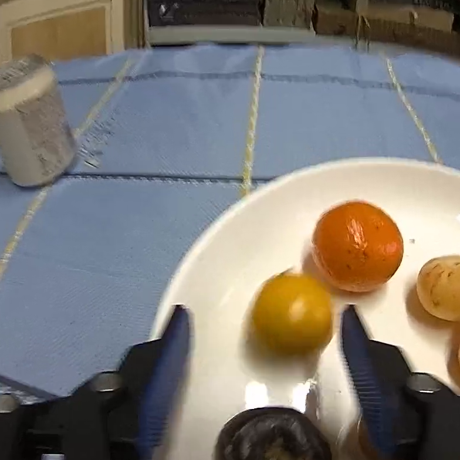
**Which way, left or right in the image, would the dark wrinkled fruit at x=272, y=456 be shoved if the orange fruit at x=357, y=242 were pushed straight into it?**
left

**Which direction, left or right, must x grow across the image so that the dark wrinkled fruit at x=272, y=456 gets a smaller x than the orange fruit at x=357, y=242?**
right

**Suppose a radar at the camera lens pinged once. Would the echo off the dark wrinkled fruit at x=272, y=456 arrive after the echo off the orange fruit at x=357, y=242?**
no

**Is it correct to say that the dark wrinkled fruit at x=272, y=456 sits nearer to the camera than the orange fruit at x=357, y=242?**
yes

